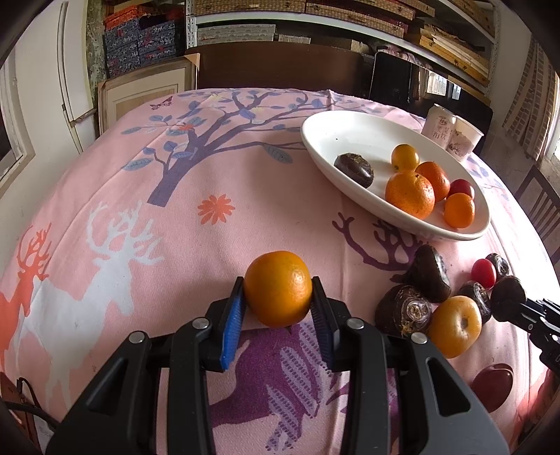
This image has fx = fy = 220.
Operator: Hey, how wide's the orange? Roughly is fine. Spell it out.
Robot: Thirty-five millimetres
